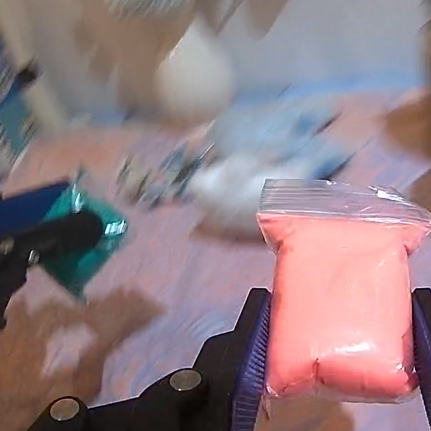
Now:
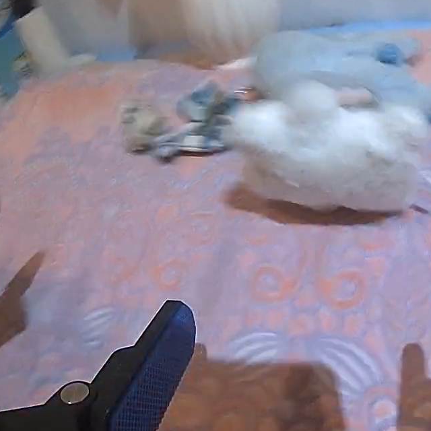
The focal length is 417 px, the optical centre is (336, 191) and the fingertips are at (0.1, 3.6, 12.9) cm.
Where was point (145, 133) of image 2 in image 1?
[137, 186]
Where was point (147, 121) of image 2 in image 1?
[138, 176]
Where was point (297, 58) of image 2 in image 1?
[240, 130]
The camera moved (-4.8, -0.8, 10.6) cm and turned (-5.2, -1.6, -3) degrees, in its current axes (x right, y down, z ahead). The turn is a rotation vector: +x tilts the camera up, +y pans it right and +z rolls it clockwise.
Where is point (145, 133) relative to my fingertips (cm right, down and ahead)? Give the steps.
In image 1: (137, 186)
Lens distortion: too large to triangulate
Depth ≈ 28.1 cm
Right of the camera ≈ -14.0 cm
Down from the camera ≈ -4.3 cm
From the fingertips = (right, down, depth) - fingertips = (-14.0, -4.3, 28.1) - (0.1, 3.6, 12.9) = (-14.1, -7.9, 15.2) cm
Would closing now pinch that exact spot? no
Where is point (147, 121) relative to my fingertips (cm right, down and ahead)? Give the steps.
In image 1: (138, 176)
Lens distortion: too large to triangulate
Depth ≈ 28.2 cm
Right of the camera ≈ -14.0 cm
Down from the camera ≈ -5.2 cm
From the fingertips = (right, down, depth) - fingertips = (-14.0, -5.2, 28.2) - (0.1, 3.6, 12.9) = (-14.1, -8.8, 15.3) cm
Would closing now pinch that exact spot? no
